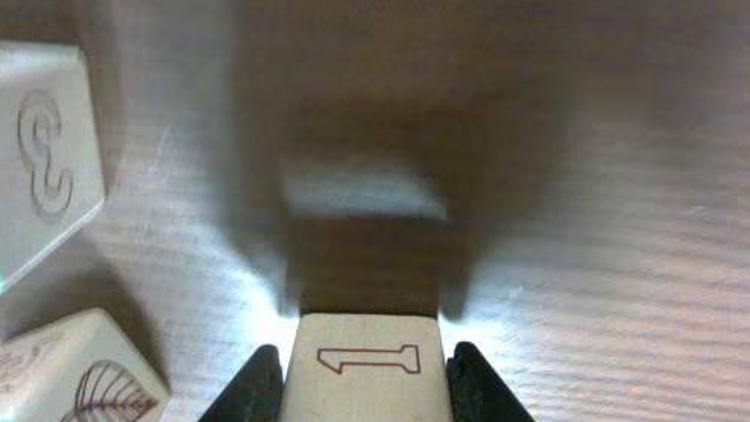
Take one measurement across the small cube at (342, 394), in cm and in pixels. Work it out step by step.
Actual size: about 2.7 cm
Endpoints: (284, 394), (448, 394)
Apparent size = 448 - 284 = 164 px
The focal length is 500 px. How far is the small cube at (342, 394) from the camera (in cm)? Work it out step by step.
Depth = focal length * actual size / apparent size = 500 * 2.7 / 164 = 8.2 cm
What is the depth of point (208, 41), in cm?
8.2
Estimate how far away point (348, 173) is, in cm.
9.1
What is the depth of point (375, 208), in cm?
9.3
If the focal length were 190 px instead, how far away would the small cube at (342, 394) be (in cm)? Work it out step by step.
Depth = focal length * actual size / apparent size = 190 * 2.7 / 164 = 3.1 cm
